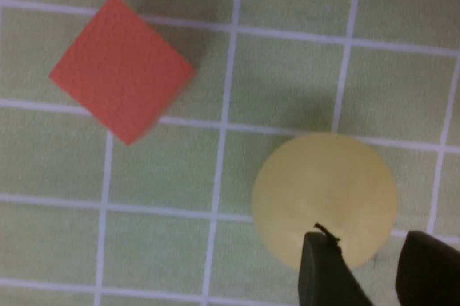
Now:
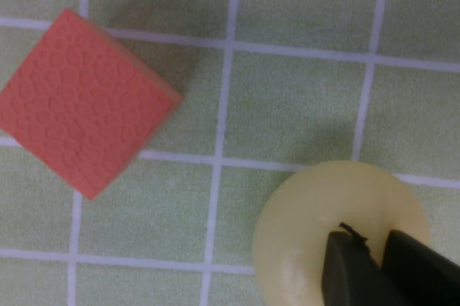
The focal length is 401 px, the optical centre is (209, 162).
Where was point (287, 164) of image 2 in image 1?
[280, 128]
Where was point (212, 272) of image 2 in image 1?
[217, 220]
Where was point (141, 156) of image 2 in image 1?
[161, 121]
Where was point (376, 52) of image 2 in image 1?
[352, 35]
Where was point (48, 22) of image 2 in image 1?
[90, 8]
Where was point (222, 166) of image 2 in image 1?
[227, 130]
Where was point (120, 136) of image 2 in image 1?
[152, 93]
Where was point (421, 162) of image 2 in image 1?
[389, 127]
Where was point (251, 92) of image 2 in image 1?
[251, 68]
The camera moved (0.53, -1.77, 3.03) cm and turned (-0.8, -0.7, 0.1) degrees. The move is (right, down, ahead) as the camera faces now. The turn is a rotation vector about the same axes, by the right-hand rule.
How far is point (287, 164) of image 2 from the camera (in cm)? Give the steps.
In image 1: (280, 128)
Lens distortion: small
Without the rotation = (280, 128) rotated by (0.8, 0.7, -0.1) degrees = (285, 122)
Parallax in y = 122 - 164 = -42 px
Pixels from centre = 122 - 162 = -40 px
Depth = (focal length * move down - pixels from centre * move ahead) / parallax = (401 * (-1.77) - (-40) * 3.03) / (-42) = (-709.77 - (-121.2)) / (-42) = -588.57 / (-42) = 14.0 cm
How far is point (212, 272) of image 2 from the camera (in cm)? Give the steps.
In image 1: (217, 220)
Lens distortion: small
Without the rotation = (217, 220) rotated by (0.8, 0.7, -0.1) degrees = (222, 214)
Parallax in y = 214 - 272 = -58 px
Pixels from centre = 214 - 162 = 52 px
Depth = (focal length * move down - pixels from centre * move ahead) / parallax = (401 * (-1.77) - 52 * 3.03) / (-58) = (-709.77 - 157.56) / (-58) = -867.33 / (-58) = 15.0 cm
